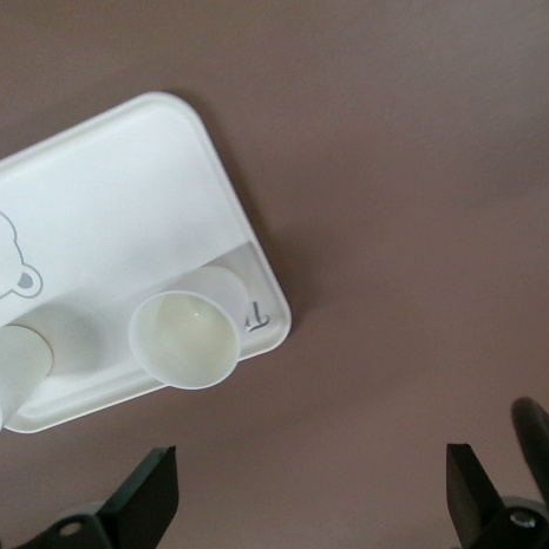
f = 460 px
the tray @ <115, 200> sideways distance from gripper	left: 6.6 in
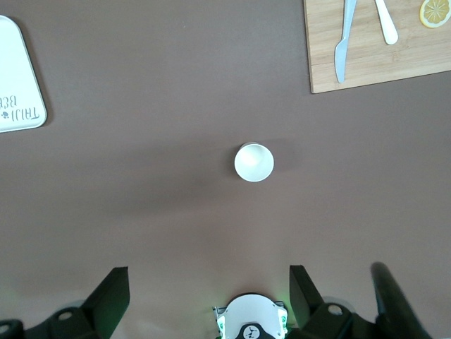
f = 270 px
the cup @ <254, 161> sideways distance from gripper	right: 2.8 in
